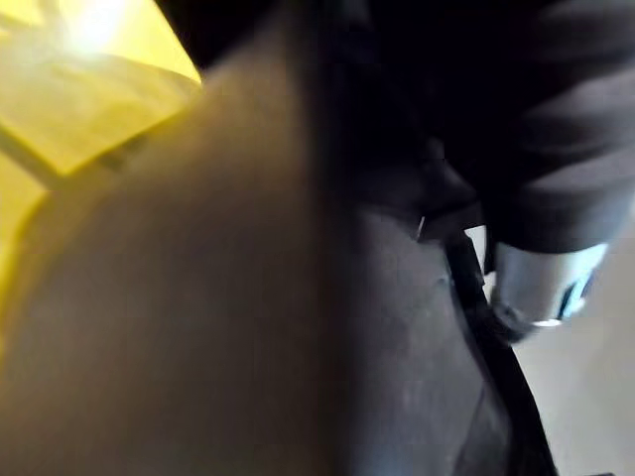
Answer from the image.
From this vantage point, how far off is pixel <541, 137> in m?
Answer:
0.062
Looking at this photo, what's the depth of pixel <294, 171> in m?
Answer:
0.068
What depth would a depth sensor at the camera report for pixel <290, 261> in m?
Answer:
0.062
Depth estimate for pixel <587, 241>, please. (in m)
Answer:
0.067
